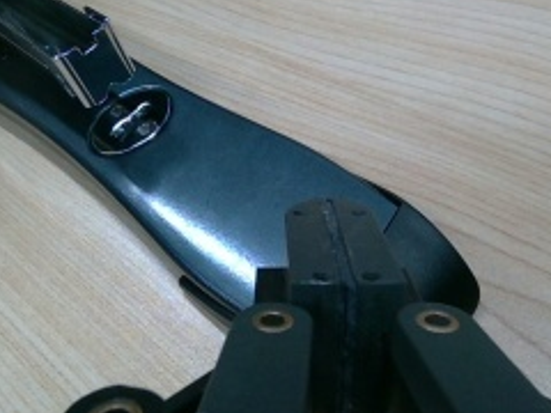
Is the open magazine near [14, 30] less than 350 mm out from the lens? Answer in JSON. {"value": true}
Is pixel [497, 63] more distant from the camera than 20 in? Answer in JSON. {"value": false}
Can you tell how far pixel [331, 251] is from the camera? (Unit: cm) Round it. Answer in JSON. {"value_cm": 8}
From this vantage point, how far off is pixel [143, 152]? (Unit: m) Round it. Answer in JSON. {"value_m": 0.14}
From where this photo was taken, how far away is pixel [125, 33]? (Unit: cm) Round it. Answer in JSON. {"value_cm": 20}
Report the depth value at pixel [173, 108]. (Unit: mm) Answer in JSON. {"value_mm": 151}
